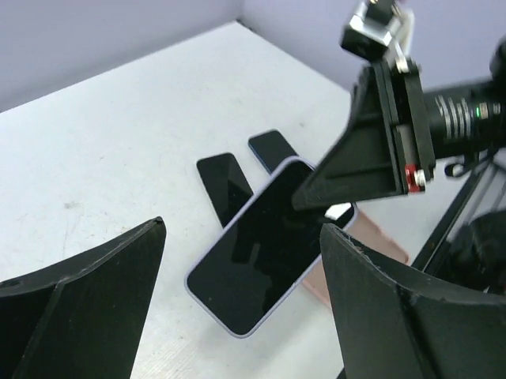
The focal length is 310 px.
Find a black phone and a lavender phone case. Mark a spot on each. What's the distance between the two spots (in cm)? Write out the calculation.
Black phone: pixel (229, 189), depth ≈ 52.4 cm
Lavender phone case: pixel (288, 161), depth ≈ 25.8 cm
Difference across the image ≈ 7.1 cm
Depth difference = 52.4 - 25.8 = 26.6 cm
Distance = sqrt(difference across the image^2 + depth difference^2) = sqrt(7.1^2 + 26.6^2) = 27.5 cm
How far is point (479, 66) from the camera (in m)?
0.574
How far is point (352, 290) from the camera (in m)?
0.101
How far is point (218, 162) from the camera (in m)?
0.554
